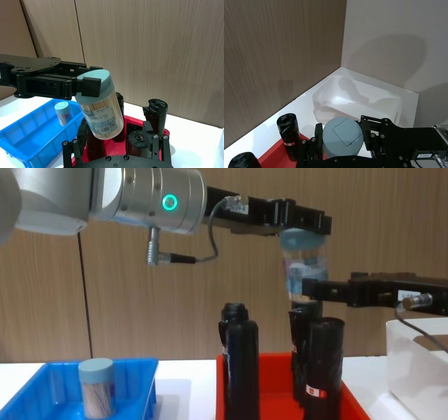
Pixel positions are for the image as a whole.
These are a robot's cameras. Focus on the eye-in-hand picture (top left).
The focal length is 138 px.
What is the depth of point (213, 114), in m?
0.454
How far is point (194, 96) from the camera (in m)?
0.463
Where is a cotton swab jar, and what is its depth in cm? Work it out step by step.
Location: (102, 117)
Opposite edges: (82, 109), (117, 100)
Size in pixels = √((117 - 82)² + (109 - 100)²) = 36 px
Real size ≈ 4.4 cm
Distance from the camera = focal length × real size / size in pixels = 138 × 4.4 / 36 = 16.9 cm
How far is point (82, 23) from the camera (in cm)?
59.0
